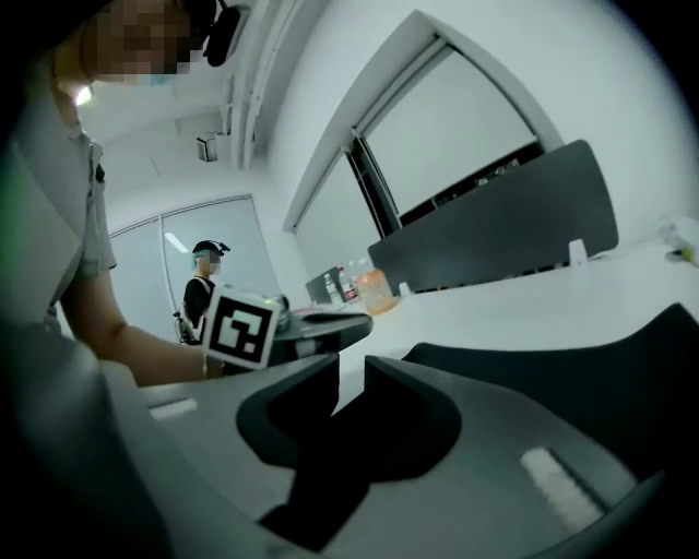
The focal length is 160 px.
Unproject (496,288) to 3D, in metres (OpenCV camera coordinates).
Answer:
(0.363, 0.033, 0.338)

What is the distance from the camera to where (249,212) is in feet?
5.652

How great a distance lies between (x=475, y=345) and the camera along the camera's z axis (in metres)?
0.207

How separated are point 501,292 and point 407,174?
675mm

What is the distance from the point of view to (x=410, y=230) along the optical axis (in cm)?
53.6

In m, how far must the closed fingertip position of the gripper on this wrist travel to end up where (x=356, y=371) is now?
0.219

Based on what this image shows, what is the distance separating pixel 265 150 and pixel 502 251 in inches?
106.84

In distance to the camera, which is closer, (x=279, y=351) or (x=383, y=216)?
(x=279, y=351)

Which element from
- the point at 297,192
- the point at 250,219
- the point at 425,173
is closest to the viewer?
the point at 425,173

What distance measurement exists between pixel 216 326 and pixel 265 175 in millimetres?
2472

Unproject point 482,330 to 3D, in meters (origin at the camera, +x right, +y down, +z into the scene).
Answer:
(0.221, 0.094, 0.232)

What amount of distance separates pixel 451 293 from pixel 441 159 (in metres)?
0.560

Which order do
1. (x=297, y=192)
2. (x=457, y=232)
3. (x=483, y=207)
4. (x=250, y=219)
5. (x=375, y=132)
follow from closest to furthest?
1. (x=483, y=207)
2. (x=457, y=232)
3. (x=375, y=132)
4. (x=297, y=192)
5. (x=250, y=219)

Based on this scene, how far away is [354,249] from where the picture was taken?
1158mm

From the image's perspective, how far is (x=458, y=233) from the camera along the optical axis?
1.342ft

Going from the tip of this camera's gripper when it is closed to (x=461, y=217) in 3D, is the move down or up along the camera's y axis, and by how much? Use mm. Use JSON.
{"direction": "up", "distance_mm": 211}

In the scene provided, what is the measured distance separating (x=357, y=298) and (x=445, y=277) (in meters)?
0.541

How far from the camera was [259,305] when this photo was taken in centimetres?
12.9

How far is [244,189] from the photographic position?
1701mm

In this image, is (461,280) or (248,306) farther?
(461,280)

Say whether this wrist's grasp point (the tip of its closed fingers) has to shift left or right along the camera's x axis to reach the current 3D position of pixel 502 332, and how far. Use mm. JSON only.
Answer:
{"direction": "right", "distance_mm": 241}

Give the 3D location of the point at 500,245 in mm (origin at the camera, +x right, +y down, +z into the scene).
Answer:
(370, -77, 327)

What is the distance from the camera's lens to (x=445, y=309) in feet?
1.248

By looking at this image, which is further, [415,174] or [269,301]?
[415,174]

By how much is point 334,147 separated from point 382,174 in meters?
0.427

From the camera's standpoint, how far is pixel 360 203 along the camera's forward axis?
3.196 ft

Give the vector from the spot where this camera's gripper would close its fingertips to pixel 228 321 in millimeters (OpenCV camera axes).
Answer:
(-98, -14, 10)
